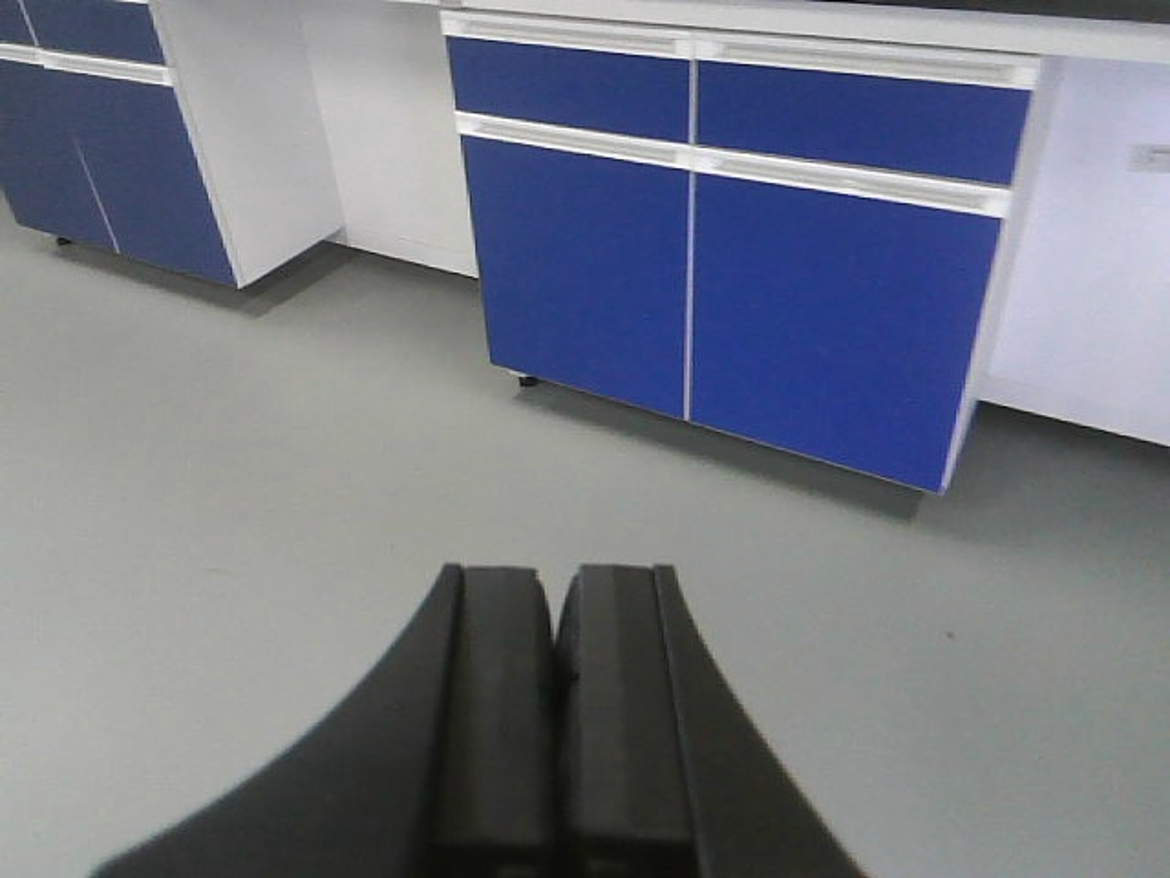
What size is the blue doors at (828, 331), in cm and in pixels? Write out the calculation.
Actual span ≈ 36.4 cm
Edges: (694, 309), (969, 355)
Apparent span = √((969 - 694)² + (355 - 309)²) = 279 px
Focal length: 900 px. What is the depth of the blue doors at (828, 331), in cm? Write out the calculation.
Depth = focal length × actual span / apparent span = 900 × 36.4 / 279 = 117.4 cm
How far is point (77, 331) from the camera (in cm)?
197.6
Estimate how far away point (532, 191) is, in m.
1.32
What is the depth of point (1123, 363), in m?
1.31
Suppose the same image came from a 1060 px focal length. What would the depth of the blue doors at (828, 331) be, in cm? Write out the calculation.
Depth = focal length × actual span / apparent span = 1060 × 36.4 / 279 = 138.3 cm
